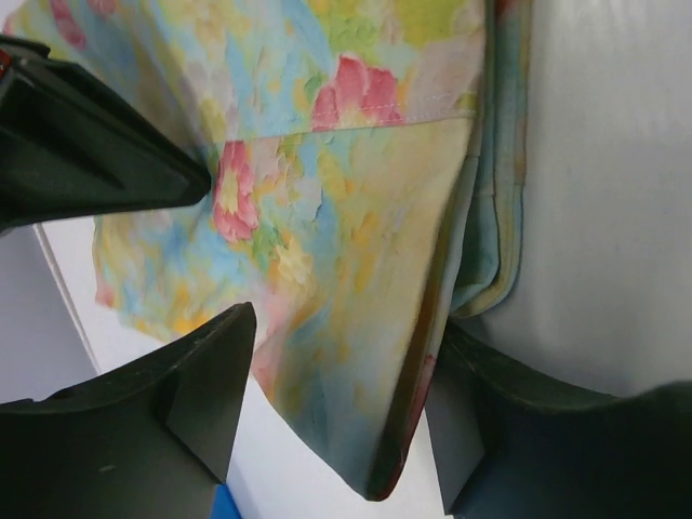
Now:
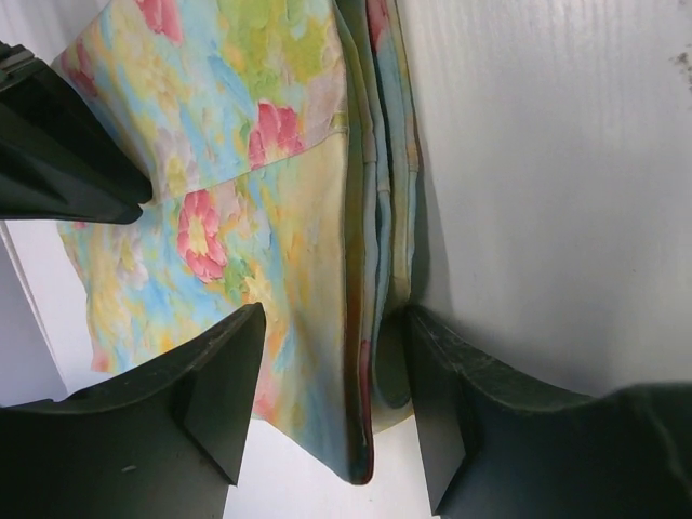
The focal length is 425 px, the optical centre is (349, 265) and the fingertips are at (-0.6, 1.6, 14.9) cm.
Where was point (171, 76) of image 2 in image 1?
[223, 3]
